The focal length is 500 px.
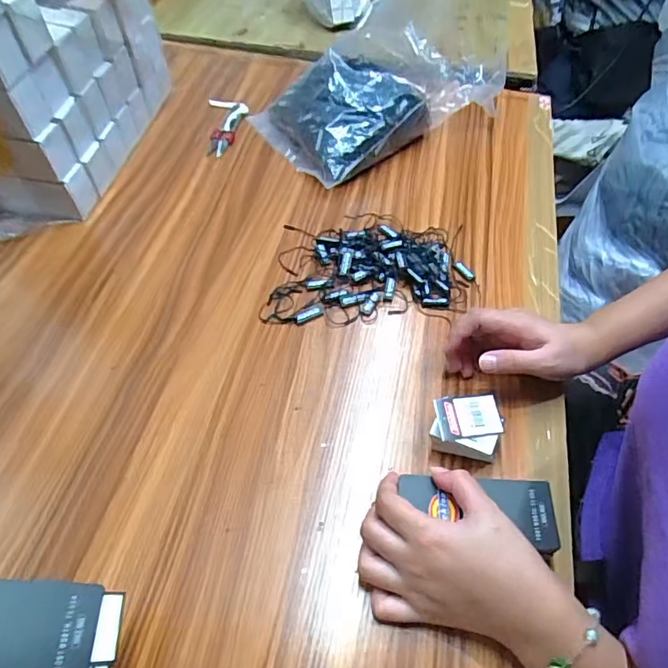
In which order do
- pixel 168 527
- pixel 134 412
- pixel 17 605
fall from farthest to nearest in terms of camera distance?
pixel 134 412, pixel 168 527, pixel 17 605

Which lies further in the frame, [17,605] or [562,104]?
[562,104]

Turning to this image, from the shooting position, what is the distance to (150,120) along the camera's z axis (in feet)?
2.236

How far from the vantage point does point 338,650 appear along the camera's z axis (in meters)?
0.296

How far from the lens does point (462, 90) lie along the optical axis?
718 mm

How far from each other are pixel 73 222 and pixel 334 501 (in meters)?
0.415

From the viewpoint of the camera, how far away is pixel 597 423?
1.558ft

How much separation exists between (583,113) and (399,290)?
1.024 m

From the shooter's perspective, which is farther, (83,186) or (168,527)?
(83,186)

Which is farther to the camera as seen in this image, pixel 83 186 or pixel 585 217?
pixel 585 217

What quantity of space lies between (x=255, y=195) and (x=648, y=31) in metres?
1.023

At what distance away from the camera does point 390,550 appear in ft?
0.988

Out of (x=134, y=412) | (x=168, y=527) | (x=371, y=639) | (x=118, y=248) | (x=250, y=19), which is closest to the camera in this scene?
(x=371, y=639)

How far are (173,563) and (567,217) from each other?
1.315m

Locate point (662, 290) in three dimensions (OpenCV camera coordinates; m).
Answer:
(0.268, -0.035, 0.383)

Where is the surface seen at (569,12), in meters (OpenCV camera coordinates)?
(0.534, -0.710, 1.151)

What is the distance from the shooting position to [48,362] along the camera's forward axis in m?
0.466

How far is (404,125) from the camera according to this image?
62.8 cm

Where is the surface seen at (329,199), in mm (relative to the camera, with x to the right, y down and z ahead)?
(-1, -150, 599)

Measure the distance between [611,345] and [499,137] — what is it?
0.399 m

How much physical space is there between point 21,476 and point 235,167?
416 mm

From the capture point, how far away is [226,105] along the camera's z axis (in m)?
0.715

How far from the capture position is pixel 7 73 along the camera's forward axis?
47.3cm
